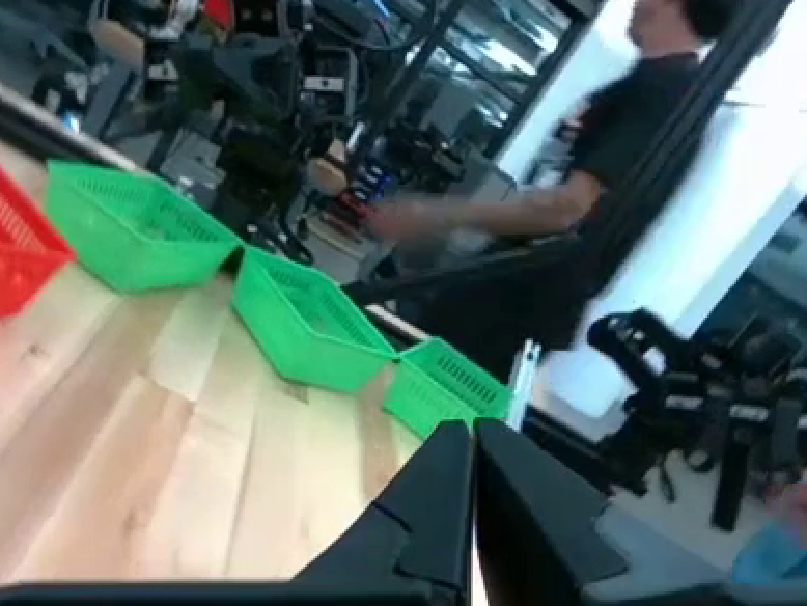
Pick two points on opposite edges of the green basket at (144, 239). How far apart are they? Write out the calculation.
Physical size ≈ 16.1 cm
Opposite edges: (49, 167), (202, 282)
Apparent size = √((202 − 49)² + (282 − 167)²) = 191 px
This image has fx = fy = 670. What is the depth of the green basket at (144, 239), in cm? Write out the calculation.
Depth = focal length × physical size / apparent size = 670 × 16.1 / 191 = 56.5 cm
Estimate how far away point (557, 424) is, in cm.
94.6
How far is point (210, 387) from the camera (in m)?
0.503
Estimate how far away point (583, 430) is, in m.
0.989
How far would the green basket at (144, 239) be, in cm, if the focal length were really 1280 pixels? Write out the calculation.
Depth = focal length × physical size / apparent size = 1280 × 16.1 / 191 = 107.9 cm
